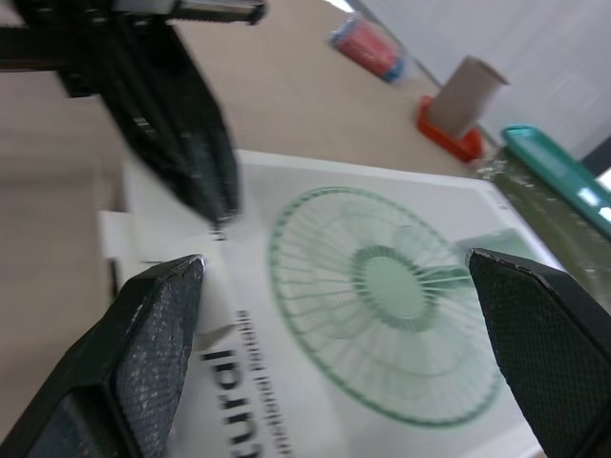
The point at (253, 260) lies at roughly 13.1 centimetres from the camera.
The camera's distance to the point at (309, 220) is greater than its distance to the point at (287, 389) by 4.9 centimetres.
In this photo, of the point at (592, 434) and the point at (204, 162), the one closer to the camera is the point at (592, 434).
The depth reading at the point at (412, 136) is 46.5 centimetres.
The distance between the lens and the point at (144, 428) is 6.4 centimetres.
